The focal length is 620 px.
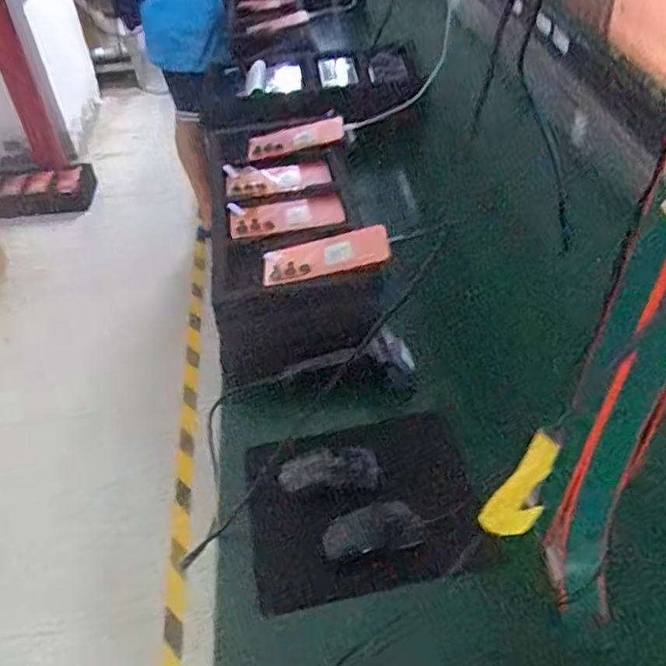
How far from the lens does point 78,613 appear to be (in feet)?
4.420

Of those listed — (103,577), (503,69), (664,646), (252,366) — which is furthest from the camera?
(103,577)

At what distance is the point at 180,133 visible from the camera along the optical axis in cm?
223.6

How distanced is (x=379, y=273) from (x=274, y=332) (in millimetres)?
158

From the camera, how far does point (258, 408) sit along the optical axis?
0.795m

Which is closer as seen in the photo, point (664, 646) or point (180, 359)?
point (664, 646)

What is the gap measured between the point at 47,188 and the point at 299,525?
2.253 metres

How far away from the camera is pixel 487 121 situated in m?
1.102

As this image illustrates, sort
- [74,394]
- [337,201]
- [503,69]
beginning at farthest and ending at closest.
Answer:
[74,394] → [503,69] → [337,201]

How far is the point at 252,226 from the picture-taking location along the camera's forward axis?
90.8 centimetres

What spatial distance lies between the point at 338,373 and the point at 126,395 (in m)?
1.208

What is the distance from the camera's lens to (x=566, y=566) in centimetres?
60.4

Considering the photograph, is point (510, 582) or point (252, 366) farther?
point (252, 366)

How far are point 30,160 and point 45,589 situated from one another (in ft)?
6.067

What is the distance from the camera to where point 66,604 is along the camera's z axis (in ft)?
4.443

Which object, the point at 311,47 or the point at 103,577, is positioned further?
the point at 311,47

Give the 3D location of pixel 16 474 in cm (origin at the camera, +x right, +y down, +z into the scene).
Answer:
(-81.5, 36.4, 159.4)

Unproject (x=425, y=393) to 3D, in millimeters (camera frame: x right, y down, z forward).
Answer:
(113, 74, 761)

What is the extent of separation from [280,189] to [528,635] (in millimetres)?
728

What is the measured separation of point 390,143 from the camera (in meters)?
1.103

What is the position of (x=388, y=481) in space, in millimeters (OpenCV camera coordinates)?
(61, 162, 678)

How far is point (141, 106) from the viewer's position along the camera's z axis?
268.4cm

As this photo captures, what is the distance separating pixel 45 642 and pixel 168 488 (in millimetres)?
400
